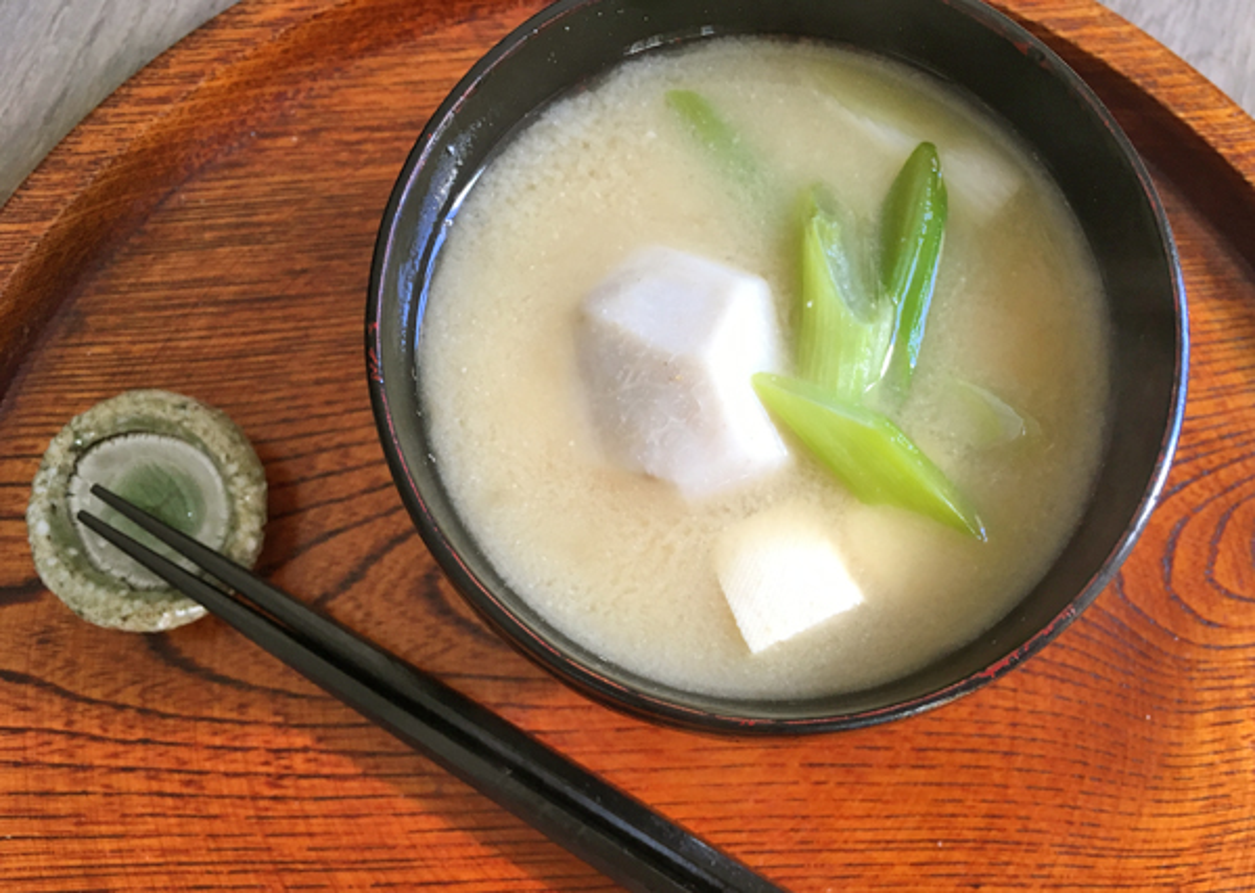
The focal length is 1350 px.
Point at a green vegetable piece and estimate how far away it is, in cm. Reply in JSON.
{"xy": [913, 254], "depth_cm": 19.5}
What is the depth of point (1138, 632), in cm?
20.6
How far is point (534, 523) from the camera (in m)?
0.19
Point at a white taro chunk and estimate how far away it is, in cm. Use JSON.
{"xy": [682, 371], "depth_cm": 19.1}
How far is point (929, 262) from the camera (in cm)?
19.6
